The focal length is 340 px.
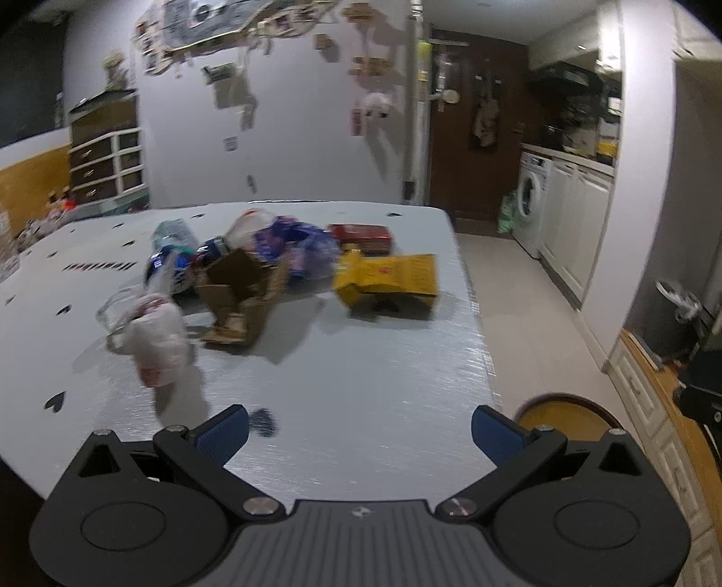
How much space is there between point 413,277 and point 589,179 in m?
1.92

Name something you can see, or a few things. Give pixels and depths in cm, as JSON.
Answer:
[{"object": "grey bench", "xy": [361, 375], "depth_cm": 25.3}, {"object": "yellow box", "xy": [393, 279], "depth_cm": 31.9}, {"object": "white plastic bag", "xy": [156, 343], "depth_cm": 19.7}, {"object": "red box", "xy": [361, 234], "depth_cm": 44.2}, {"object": "purple-blue wrapper", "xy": [298, 245], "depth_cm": 36.8}]

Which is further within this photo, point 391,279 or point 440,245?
point 440,245

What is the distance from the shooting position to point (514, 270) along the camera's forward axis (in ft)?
7.37

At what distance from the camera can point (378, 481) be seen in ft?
0.58

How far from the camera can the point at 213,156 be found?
1150 mm

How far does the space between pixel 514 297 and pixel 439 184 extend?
1603 millimetres

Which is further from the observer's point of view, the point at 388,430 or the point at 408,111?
the point at 408,111

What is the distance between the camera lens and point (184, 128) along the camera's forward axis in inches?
42.56

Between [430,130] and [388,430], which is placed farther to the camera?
[430,130]

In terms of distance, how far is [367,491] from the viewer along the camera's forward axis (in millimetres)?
171

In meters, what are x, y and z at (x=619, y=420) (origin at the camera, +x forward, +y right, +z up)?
(1.087, 1.108, -0.383)

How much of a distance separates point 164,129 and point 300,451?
1.52m

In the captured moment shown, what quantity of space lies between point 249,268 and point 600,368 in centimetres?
167.4

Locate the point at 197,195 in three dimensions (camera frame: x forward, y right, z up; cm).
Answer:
(125.6, -70.2, 58.4)

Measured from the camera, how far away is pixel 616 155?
116.4cm

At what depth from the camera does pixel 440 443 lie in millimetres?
200

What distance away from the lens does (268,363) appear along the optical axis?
0.863 feet
